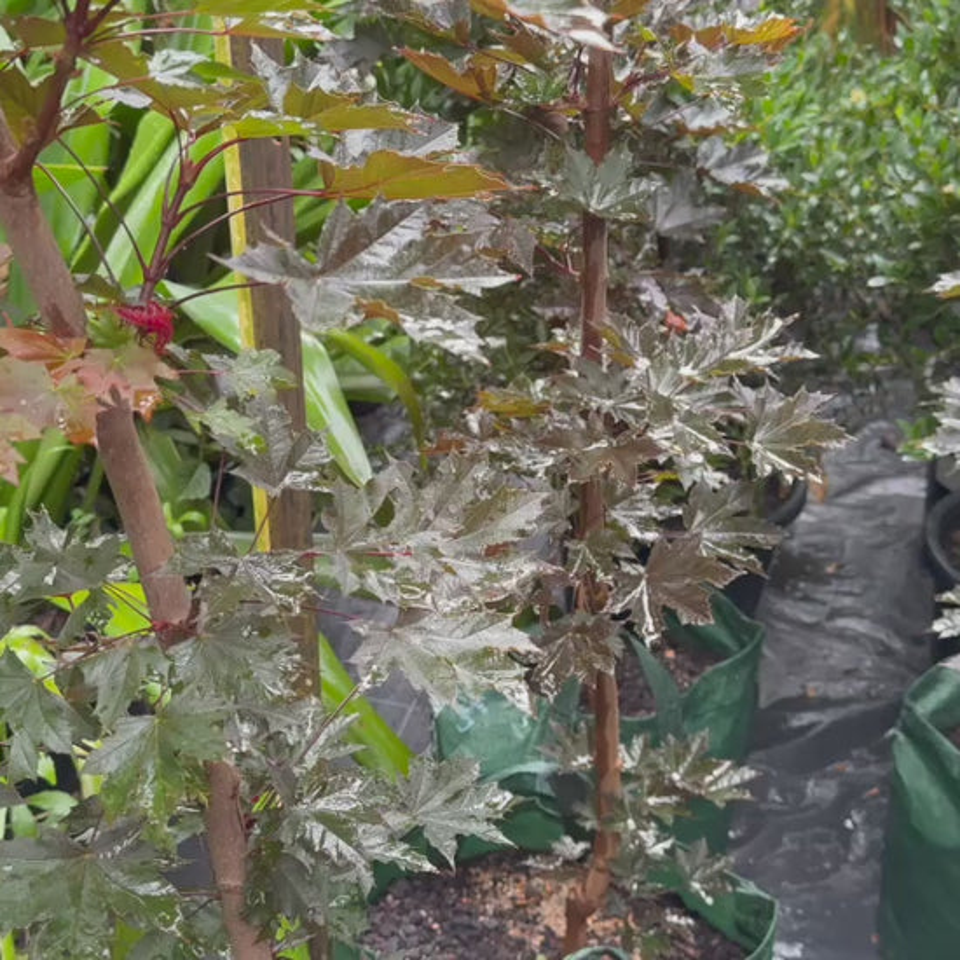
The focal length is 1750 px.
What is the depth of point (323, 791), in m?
1.025
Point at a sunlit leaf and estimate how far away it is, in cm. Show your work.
Location: (409, 178)
Edges: (323, 178), (508, 184)
Size in pixels = √((508 - 323)² + (184 - 178)²) = 185 px
Actual size ≈ 9.1 cm
Distance from the camera = focal length × actual size / size in pixels = 1750 × 9.1 / 185 = 86.1 cm
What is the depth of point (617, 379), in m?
1.263
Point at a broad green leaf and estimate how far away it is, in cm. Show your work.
Location: (390, 269)
Edges: (229, 262), (512, 276)
Size in pixels = √((512 - 229)² + (276 - 262)²) = 283 px
Actual size ≈ 13.9 cm
Distance from the camera = focal length × actual size / size in pixels = 1750 × 13.9 / 283 = 86.0 cm
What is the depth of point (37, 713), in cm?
93.7
